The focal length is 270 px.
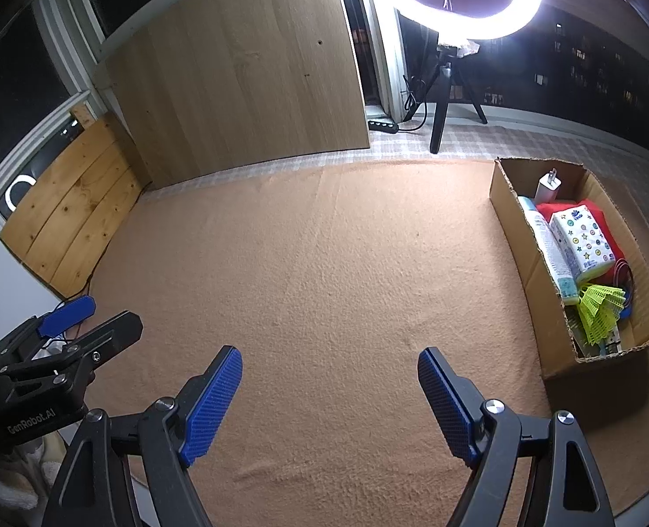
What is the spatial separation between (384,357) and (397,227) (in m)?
0.161

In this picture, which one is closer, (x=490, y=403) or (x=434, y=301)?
(x=490, y=403)

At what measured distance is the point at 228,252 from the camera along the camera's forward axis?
0.375 m

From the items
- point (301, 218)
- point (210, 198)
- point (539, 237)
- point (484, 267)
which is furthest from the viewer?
point (210, 198)

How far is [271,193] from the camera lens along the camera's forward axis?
43.2 cm

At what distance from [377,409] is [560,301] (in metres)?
0.183

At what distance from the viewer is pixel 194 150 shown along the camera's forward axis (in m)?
0.514

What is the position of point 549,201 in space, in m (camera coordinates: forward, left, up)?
(0.249, -0.282, 0.084)

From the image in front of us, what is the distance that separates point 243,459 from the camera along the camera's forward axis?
204mm

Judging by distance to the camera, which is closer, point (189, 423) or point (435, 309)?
point (189, 423)

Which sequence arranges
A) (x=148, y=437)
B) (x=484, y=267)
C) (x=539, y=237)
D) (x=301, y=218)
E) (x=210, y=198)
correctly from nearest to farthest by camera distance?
(x=148, y=437)
(x=539, y=237)
(x=484, y=267)
(x=301, y=218)
(x=210, y=198)

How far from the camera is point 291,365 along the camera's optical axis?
25.4 cm

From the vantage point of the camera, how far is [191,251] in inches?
15.86

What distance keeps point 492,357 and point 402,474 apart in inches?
5.25

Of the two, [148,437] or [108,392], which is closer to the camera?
[148,437]

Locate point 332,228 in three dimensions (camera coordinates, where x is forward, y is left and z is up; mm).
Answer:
(349, -11, 45)

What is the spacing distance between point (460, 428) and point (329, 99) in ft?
1.551

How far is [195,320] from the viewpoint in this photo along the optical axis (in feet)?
1.045

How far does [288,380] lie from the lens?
246 millimetres

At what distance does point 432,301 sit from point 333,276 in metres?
0.112

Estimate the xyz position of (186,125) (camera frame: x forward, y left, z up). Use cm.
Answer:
(47.0, 29.1, 29.8)

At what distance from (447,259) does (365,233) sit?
0.105 meters

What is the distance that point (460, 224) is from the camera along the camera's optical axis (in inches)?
11.95
